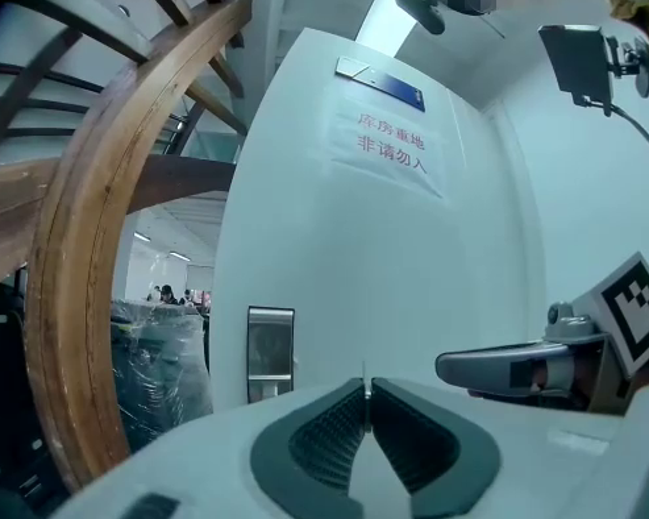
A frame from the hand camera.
At what distance from the camera does point (x=258, y=128) appear? -> 36.4 cm.
Of point (x=408, y=189) and point (x=420, y=322), which has the smaller depth? -> Point (x=420, y=322).
Say the depth of point (x=477, y=268). -> 40.8 cm.
What's the z-distance of point (x=485, y=345) from the camera? -> 36.1 cm.
For this image, determine the depth of point (x=236, y=274). -> 29.6 cm.
Depth estimate for point (x=408, y=256), please. -> 36.8 cm.
Measure point (x=408, y=256) to point (x=477, y=268), straight line. -> 22.0 cm.
